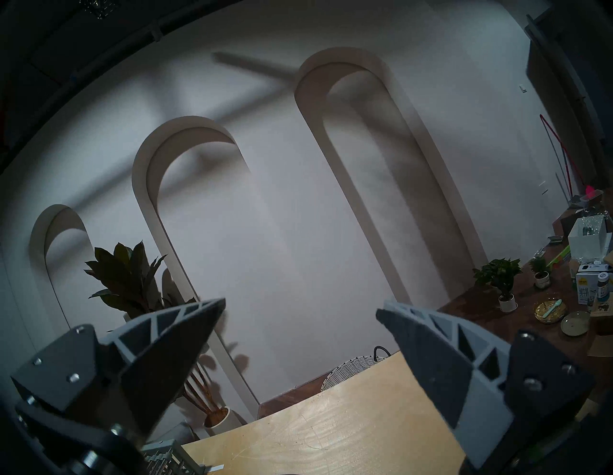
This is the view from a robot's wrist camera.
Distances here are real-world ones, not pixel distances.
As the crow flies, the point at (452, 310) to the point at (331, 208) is 121 cm.
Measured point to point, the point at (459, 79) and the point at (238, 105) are 178 cm apart.
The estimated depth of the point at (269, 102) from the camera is 156 cm.
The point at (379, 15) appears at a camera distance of 161 cm.
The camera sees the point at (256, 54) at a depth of 156 cm.
